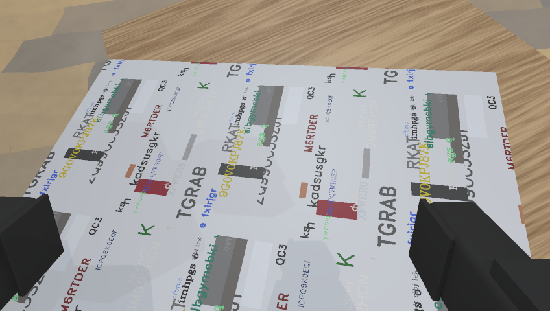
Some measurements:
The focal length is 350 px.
Operator: Can you tell me the distance from the gripper's fingers to the book? Use inches. Just the number.
Robot: 3.2
Operator: The spot at 168,107: how far in front of the fingers, along the direction the hand points? Use inches. Just the number.
Robot: 4.9
Operator: Tell me how much farther the gripper must advance to line up with the spot at 134,37. Use inches. Just the number.
Robot: 8.4
Operator: Horizontal and vertical move so the jaws point at the spot at 310,42? Use inches.
Robot: right by 1.4 / up by 1.1
Operator: how far till the fingertips are even with the spot at 310,42
Use inches. Just the number.
Robot: 7.1
Operator: How much do the fingers need to go left or right to get in line with the spot at 134,37? Use inches.
Robot: left by 4.0
